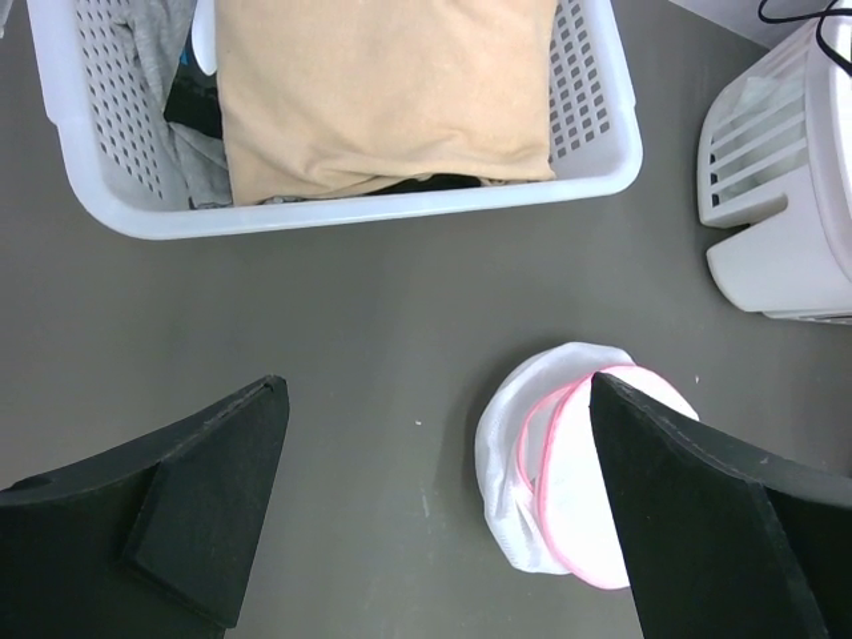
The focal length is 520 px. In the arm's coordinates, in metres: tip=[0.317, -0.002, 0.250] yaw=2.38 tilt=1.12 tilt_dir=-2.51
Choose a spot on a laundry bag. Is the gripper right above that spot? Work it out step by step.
Laundry bag: pixel (549, 515)
Where the gripper would land: (323, 415)
Error right in the picture ≈ 0.147 m
Error up in the picture ≈ -0.067 m
Picture right, in the arm's axes = (cos(yaw), sin(yaw)) = (cos(2.38), sin(2.38)) = (-0.724, 0.690)
Picture up, in the arm's axes = (-sin(yaw), cos(yaw)) = (-0.690, -0.724)
Move = error right · picture right + error up · picture up = 0.147 · (-0.724, 0.690) + (-0.067) · (-0.690, -0.724) = (-0.060, 0.150) m
Goal = tip + move = (0.317, -0.002) + (-0.060, 0.150) = (0.257, 0.148) m
Distance to move = √((-0.060)² + 0.150²) = 0.162 m
Lined up (within 0.02 m)? 0.162 ≥ 0.02, so no
